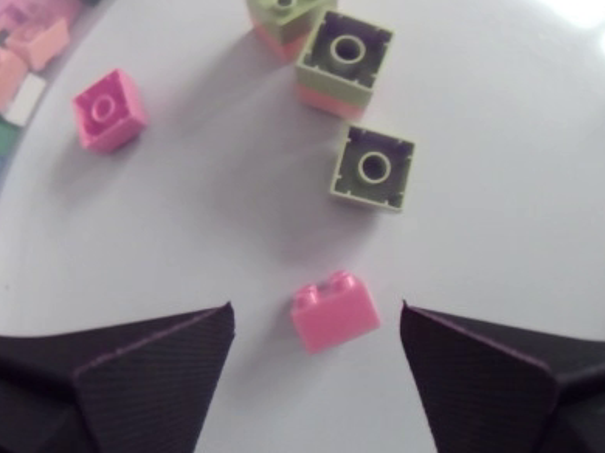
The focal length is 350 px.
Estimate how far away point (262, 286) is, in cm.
16.3
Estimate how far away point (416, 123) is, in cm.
16.7
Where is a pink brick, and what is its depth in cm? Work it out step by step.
Location: (335, 315)
Endpoints: (295, 327), (369, 295)
Size in the image = sqrt((369 - 295)^2 + (327 - 295)^2) = 81 px
Physical size: about 3.1 cm
Distance from the camera = focal length * physical size / size in the image = 350 * 3.1 / 81 = 13.4 cm
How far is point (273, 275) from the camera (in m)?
0.16
